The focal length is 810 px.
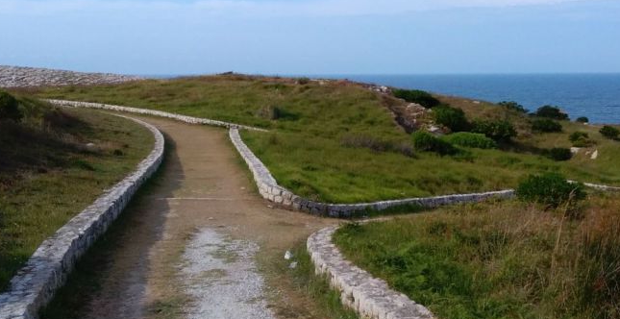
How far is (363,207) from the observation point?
17167 mm

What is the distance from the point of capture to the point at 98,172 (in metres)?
19.8

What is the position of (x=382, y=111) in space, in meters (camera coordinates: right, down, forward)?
(3.64, -2.39, 40.64)

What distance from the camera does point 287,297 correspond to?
32.4 feet

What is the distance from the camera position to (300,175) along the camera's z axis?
20.0m

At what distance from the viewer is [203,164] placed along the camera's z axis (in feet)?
76.1

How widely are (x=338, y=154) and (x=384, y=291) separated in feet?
57.0

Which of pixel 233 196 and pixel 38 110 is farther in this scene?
pixel 38 110

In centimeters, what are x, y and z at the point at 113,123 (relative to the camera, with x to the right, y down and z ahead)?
(-802, -147, 3403)

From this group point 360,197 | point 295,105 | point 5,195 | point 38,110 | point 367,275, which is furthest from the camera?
point 295,105

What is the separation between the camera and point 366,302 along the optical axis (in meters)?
8.28

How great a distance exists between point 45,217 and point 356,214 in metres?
6.35

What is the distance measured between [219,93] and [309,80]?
269 inches

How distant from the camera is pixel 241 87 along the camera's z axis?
1955 inches

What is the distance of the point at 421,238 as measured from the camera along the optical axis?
36.7ft

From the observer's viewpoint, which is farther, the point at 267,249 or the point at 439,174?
the point at 439,174

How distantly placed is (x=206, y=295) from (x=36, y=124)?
18.5 m

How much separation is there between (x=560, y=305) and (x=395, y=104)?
36.7 metres

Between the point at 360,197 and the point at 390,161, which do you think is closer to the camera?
the point at 360,197

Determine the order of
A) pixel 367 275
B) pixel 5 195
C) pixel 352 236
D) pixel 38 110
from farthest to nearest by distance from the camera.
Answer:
pixel 38 110 > pixel 5 195 > pixel 352 236 > pixel 367 275

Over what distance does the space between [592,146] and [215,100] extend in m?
20.6

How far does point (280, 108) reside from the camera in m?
41.9

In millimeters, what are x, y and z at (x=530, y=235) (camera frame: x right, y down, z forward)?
(2742, 952, 9911)
